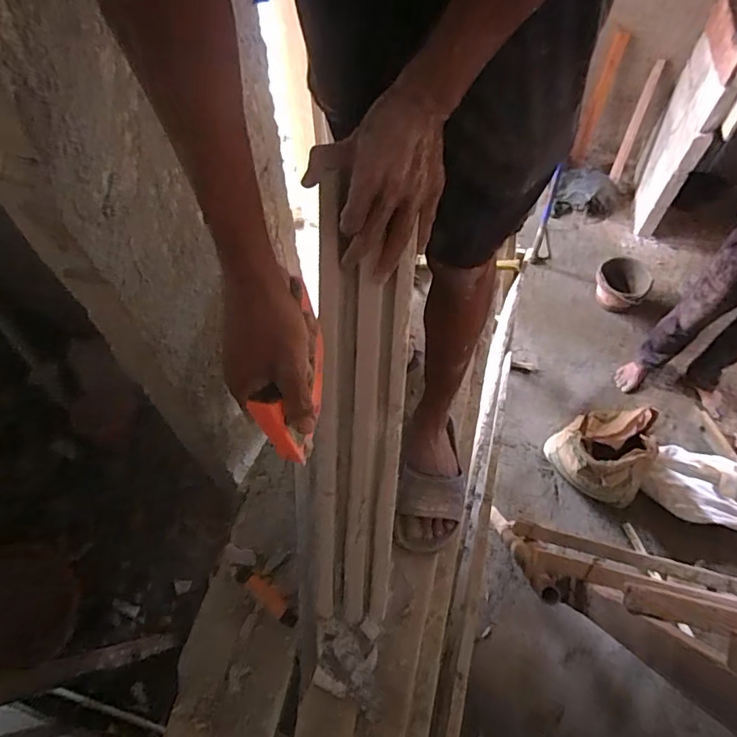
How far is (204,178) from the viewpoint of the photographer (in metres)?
0.348

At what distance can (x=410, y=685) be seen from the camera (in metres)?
0.771

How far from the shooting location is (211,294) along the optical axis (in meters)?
1.152

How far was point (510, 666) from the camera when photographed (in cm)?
182.2

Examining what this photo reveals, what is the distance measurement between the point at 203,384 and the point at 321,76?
827mm

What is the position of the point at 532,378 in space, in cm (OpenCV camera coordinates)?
(77.8, 4.7, 241.8)

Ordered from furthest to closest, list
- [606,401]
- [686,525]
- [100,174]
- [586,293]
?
[586,293], [606,401], [686,525], [100,174]

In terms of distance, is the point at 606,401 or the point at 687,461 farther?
the point at 606,401

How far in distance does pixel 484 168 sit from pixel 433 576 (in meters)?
0.645

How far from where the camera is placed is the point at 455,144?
492 millimetres

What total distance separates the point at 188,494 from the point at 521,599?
58.66 inches

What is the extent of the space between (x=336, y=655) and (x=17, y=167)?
0.813 metres

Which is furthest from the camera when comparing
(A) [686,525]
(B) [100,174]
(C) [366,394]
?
(A) [686,525]

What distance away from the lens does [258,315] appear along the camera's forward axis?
0.377 meters

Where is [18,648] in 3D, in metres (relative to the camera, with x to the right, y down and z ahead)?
(-1.248, 0.998, 1.812)

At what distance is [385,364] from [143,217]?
21.72 inches

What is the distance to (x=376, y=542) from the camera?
65.2cm

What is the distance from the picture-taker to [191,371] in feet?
3.768

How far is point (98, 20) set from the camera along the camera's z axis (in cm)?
67.7

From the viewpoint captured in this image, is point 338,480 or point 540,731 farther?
point 540,731

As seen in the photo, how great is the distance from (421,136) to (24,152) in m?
0.508

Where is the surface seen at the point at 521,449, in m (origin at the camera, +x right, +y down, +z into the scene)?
(0.668, 0.356, 2.225)

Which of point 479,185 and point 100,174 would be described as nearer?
point 479,185
